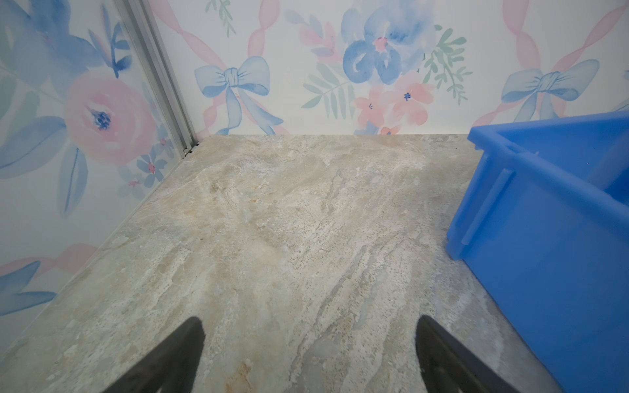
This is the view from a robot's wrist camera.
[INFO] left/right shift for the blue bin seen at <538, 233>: Right 5.9 inches
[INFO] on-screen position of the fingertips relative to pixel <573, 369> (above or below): Above
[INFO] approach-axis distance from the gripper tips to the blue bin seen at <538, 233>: 2.2 inches
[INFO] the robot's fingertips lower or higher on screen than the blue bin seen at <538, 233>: Lower
